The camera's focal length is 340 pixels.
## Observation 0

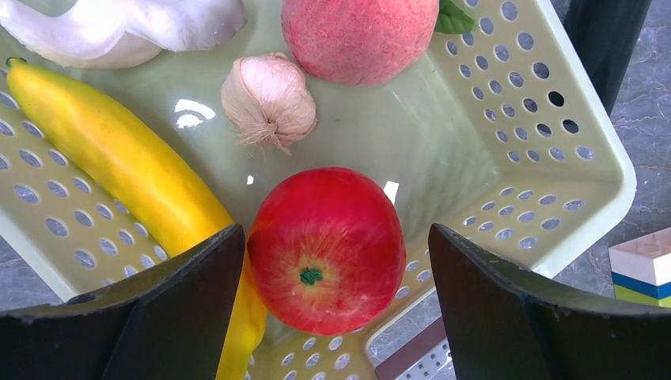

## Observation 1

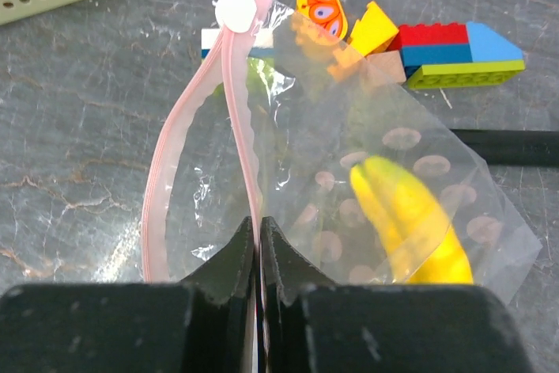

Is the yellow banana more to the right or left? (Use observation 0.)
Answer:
left
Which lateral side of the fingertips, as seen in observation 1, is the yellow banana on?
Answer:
right
